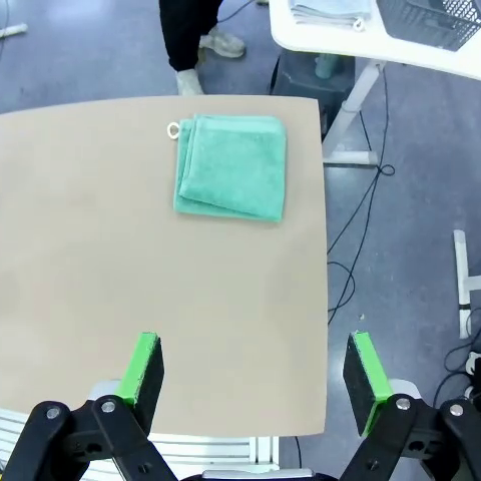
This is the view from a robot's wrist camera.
Operator: The mint-green terry towel — how wide is it in reality? Roughly is fine.
Robot: The mint-green terry towel is roughly 18 cm across.
Operator: need distance the mint-green terry towel at x=229, y=170 to the basket at x=444, y=24
Roughly is fine.
Robot: A straight line from the mint-green terry towel at x=229, y=170 to the basket at x=444, y=24 would be 59 cm long.
